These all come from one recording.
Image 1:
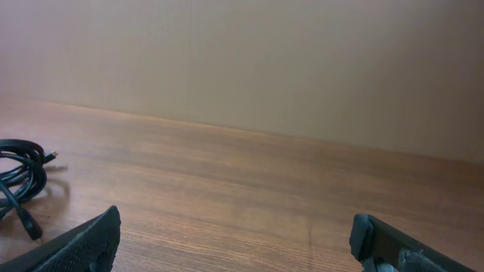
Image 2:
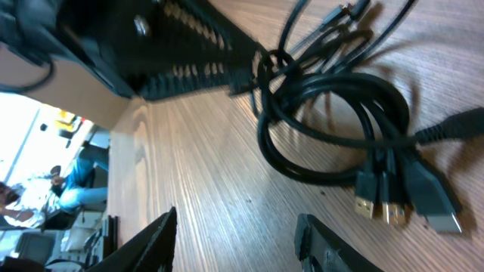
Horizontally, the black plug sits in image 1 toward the left.
